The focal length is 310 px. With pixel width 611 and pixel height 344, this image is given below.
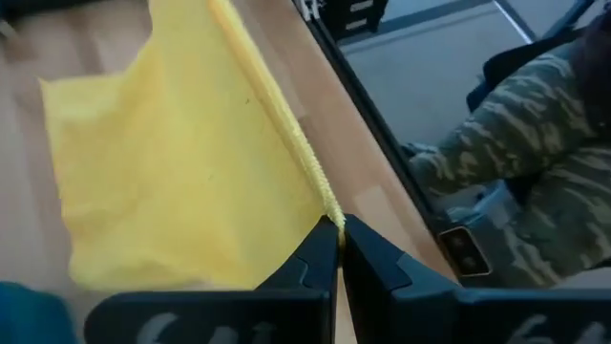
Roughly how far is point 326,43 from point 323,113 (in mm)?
93

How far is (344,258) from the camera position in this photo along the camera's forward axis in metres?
0.091

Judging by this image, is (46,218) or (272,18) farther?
(272,18)

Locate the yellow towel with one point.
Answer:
[181, 161]

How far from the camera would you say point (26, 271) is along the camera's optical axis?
0.804 ft

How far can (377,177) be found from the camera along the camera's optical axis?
1.023 ft

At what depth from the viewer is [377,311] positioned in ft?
0.217

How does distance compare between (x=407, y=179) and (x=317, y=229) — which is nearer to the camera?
(x=317, y=229)

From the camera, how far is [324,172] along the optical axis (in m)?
0.305

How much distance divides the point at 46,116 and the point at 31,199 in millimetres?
79

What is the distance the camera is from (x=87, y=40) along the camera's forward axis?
321 millimetres

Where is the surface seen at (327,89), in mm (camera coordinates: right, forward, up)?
(22, 338, 94)

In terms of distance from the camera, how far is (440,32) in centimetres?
133.8

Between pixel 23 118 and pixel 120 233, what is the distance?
0.494ft

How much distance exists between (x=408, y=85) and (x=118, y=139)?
1.139m

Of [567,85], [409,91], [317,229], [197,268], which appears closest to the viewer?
[317,229]

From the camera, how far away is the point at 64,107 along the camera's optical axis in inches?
11.40

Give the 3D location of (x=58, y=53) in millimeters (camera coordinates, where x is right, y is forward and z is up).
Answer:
(-254, 312, 124)
